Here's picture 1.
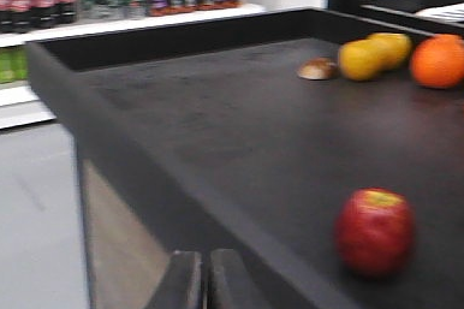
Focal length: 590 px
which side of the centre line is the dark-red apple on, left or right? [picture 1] Right.
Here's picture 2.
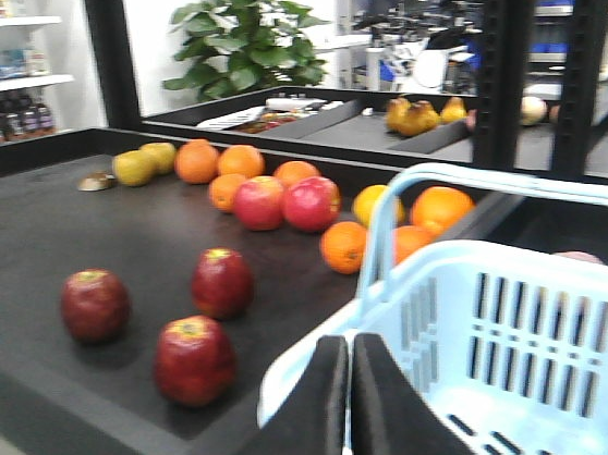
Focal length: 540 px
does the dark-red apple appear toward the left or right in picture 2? Left.
